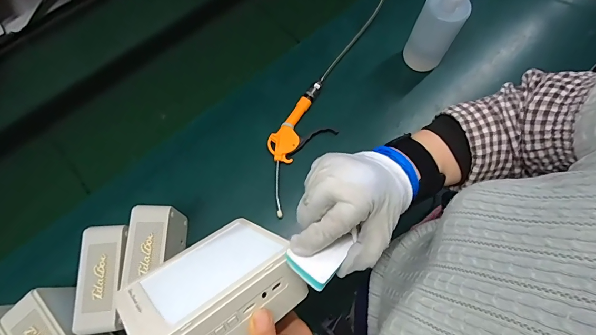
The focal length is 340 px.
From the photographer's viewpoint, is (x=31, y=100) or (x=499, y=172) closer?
(x=499, y=172)

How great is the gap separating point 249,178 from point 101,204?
264 mm

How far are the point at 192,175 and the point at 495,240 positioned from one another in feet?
1.649

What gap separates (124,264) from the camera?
45.2 cm

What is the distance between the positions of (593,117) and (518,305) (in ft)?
0.514

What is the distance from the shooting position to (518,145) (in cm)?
32.4

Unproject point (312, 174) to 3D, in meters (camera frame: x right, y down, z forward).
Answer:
(0.014, 0.006, 0.319)

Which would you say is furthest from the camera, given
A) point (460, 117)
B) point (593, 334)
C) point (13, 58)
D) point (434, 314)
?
point (13, 58)

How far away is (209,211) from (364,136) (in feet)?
1.033

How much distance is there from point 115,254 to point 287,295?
11.31 inches

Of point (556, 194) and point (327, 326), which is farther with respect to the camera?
point (327, 326)

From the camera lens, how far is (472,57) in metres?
0.712

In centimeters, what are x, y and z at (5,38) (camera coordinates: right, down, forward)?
(-61.1, -26.9, 70.5)

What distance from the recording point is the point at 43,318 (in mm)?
431

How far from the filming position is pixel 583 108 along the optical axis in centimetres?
26.6

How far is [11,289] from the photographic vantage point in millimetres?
507

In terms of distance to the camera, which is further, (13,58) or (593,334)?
(13,58)

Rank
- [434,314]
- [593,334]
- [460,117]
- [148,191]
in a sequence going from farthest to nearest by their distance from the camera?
[148,191], [460,117], [434,314], [593,334]

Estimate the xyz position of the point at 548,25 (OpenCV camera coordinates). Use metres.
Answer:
(0.558, -0.317, 0.751)

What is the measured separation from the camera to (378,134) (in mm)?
644

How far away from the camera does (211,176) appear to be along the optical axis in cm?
61.7

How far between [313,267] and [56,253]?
1.608 ft

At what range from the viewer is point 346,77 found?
66.9cm
